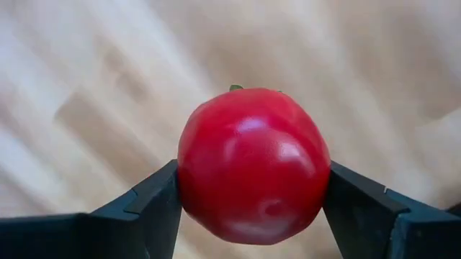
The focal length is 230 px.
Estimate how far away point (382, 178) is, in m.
0.22
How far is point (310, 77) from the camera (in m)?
0.19
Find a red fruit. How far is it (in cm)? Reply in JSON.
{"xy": [253, 157], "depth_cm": 8.3}
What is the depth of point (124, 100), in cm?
20.6
